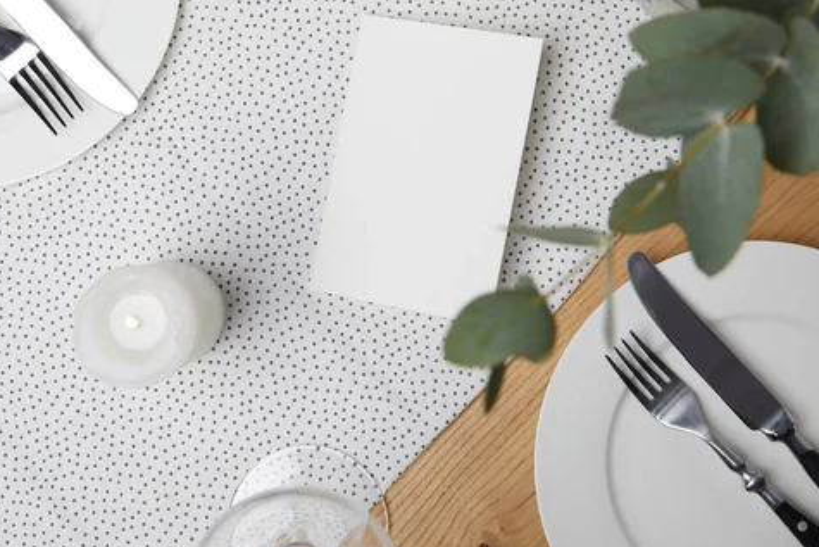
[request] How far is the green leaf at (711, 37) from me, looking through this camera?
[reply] 48.1 centimetres
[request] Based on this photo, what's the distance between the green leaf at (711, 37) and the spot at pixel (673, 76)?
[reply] 2.0 centimetres
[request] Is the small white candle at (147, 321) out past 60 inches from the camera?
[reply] no
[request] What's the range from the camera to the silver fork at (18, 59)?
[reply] 74.9 centimetres
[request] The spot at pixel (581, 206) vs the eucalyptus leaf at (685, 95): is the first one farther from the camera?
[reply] yes
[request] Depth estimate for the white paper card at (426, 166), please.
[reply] 75.2 centimetres
